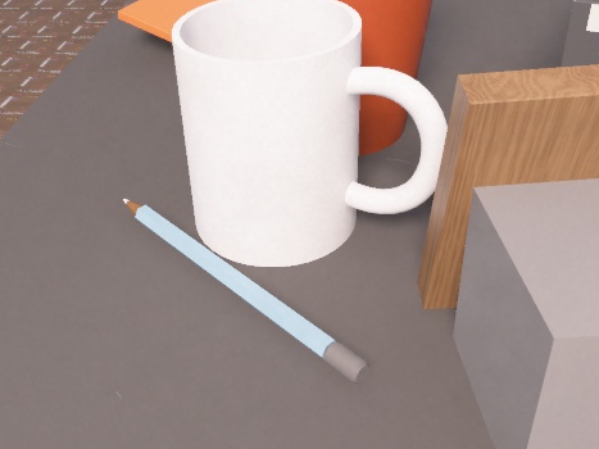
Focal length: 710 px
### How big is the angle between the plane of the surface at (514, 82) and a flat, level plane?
12 degrees.

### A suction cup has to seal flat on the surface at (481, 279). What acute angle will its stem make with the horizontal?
0 degrees.

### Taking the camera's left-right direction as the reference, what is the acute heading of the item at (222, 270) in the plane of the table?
45 degrees.

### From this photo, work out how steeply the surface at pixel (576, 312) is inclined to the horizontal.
0 degrees.

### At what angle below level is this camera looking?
37 degrees.

